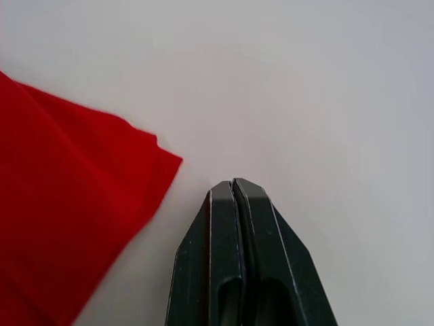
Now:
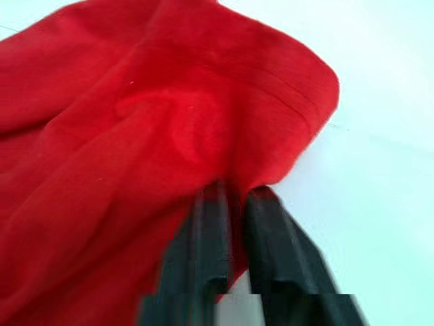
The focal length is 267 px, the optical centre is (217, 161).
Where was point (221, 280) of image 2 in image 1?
on the gripper
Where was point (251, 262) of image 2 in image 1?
on the gripper
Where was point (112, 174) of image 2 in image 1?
out of view
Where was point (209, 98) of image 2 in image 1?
out of view
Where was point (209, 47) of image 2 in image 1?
out of view
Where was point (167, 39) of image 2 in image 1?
out of view
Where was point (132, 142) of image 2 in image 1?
out of view
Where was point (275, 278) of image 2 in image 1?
on the gripper
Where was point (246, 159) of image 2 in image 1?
out of view
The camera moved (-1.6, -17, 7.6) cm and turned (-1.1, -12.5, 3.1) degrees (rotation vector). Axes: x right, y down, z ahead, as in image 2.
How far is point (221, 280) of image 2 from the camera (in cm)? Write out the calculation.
Match in image 1: it moves with the camera, so can't triangulate
Depth by eye ≈ 6.0 cm
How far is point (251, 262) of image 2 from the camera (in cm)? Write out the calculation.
Match in image 1: it moves with the camera, so can't triangulate
Depth by eye ≈ 7.3 cm
